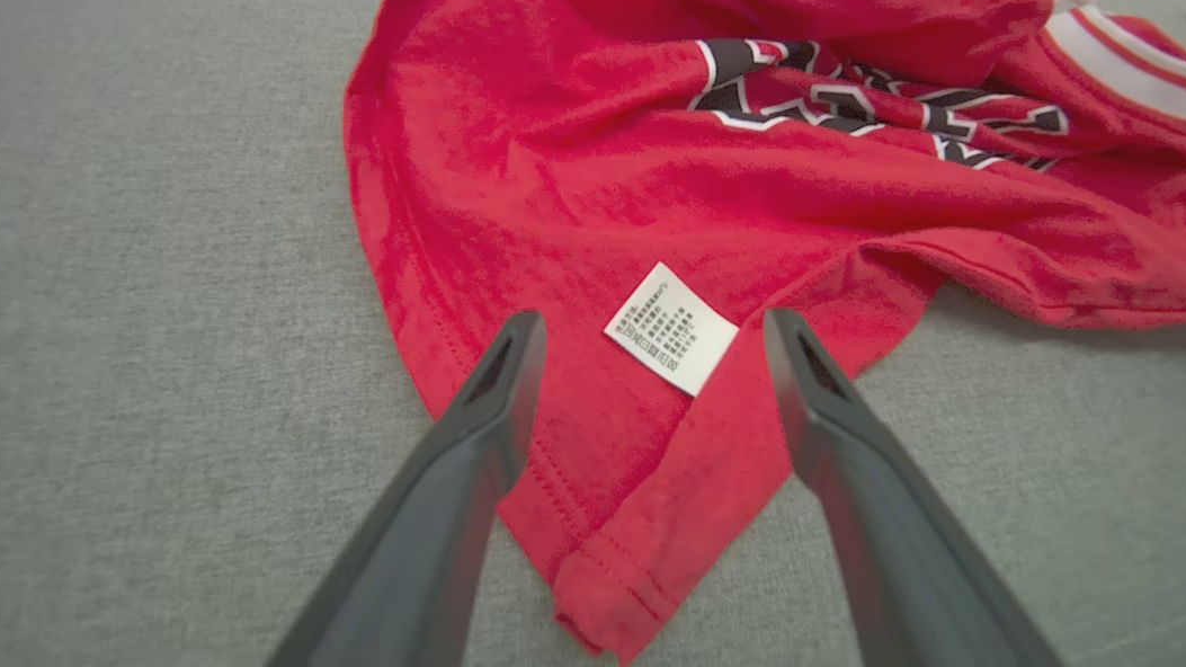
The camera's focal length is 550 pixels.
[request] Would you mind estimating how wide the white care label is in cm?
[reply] roughly 3.1 cm
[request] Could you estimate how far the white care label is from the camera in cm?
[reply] roughly 15.8 cm
